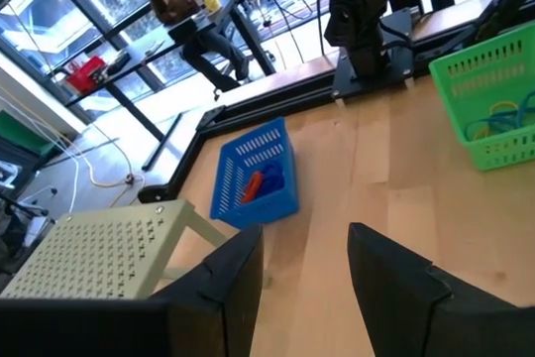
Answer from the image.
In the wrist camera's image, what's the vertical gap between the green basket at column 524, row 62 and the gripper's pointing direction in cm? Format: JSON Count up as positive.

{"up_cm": 5.9}

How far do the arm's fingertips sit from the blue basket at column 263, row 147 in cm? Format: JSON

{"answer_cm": 41.1}

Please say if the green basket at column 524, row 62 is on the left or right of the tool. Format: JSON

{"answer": "right"}

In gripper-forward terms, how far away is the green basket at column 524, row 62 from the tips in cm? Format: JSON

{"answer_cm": 29.3}

